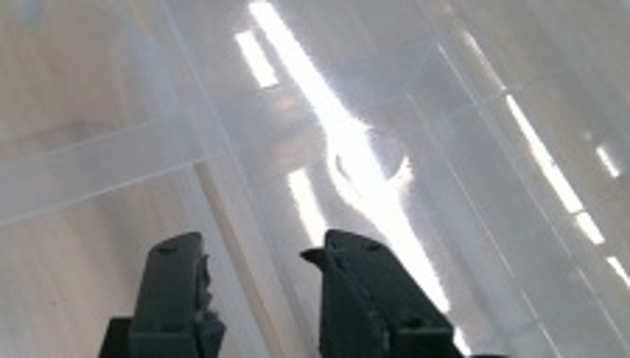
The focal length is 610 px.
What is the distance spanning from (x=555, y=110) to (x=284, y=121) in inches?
6.11

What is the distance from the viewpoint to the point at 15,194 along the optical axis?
0.968 feet

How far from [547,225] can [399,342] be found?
0.288 metres

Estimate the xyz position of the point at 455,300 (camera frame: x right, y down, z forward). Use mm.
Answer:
(68, 61, 311)

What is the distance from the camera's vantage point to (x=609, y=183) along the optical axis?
0.359m

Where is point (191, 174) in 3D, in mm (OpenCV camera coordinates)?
(-65, -2, 318)

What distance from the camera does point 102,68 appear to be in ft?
1.116

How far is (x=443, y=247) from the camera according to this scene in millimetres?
324

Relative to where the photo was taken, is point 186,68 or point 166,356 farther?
point 186,68

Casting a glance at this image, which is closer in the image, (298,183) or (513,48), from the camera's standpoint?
(298,183)

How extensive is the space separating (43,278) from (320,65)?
0.195m

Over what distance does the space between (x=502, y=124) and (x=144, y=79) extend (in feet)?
0.664

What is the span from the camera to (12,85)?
1.066 feet

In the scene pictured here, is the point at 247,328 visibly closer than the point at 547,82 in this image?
Yes

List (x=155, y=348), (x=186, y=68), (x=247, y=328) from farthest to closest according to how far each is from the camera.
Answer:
(x=186, y=68) → (x=247, y=328) → (x=155, y=348)

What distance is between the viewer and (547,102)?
379 millimetres

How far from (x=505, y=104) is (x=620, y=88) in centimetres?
7.1

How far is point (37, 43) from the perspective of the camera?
1.118 feet

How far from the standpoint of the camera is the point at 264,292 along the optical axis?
0.969 ft

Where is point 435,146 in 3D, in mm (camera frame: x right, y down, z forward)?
(64, -17, 352)

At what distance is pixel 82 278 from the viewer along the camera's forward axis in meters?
0.282

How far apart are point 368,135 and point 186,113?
0.331ft

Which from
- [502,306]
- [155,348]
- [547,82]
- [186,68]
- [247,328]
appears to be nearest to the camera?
[155,348]
